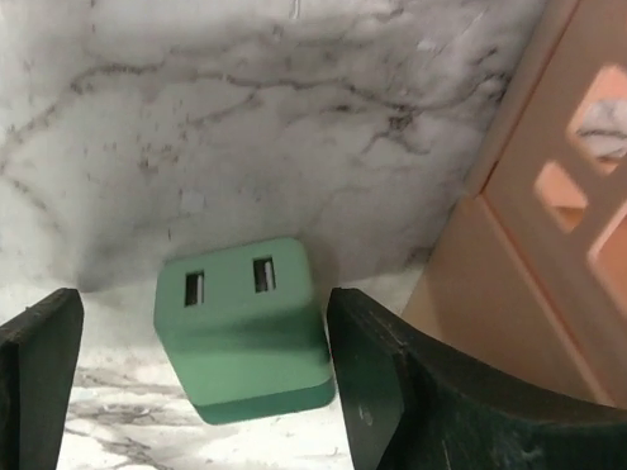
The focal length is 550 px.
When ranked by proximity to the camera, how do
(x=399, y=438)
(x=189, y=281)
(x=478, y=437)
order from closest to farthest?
(x=478, y=437)
(x=399, y=438)
(x=189, y=281)

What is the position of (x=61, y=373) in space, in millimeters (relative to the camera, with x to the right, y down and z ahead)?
(-58, 32, 120)

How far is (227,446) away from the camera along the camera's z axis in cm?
22.0

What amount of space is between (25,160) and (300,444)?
6.31 inches

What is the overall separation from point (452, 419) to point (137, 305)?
0.107m

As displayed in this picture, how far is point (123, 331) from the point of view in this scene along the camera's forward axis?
16.4cm

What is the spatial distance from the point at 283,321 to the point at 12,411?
6.1cm

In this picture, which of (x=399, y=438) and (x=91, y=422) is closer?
(x=399, y=438)

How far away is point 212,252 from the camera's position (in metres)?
0.145

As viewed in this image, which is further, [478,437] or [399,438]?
[399,438]

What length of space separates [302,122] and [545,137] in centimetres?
5.0

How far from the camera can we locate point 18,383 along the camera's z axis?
0.093 meters

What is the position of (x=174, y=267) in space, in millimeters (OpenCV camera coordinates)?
(-37, 9, 143)

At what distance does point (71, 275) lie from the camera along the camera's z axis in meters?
0.145

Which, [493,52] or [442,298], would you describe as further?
[442,298]

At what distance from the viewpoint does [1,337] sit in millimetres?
96

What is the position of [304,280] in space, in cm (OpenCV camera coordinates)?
(-0.3, 1.1, 13.4)

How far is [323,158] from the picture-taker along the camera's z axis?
0.132 metres

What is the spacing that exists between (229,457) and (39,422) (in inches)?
5.30

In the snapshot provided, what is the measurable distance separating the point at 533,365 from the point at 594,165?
0.129 ft

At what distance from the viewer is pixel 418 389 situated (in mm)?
89

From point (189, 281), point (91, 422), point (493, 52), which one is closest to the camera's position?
point (493, 52)

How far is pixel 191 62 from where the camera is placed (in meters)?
0.110
